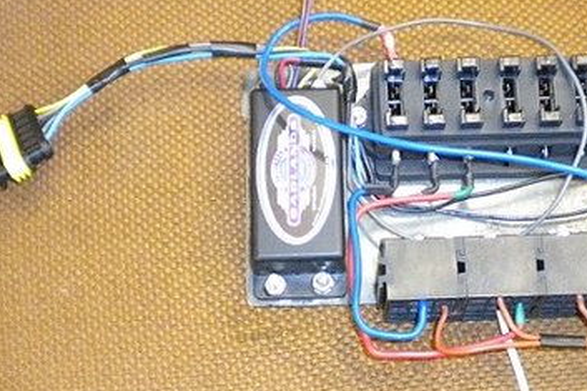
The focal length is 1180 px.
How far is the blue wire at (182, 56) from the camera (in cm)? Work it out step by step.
Edges: (43, 132), (338, 55)
Actual size ≈ 12.8 cm
Size in pixels = √((338 − 43)² + (132 − 55)²) = 305 px
Depth = focal length × actual size / size in pixels = 1180 × 12.8 / 305 = 49.5 cm
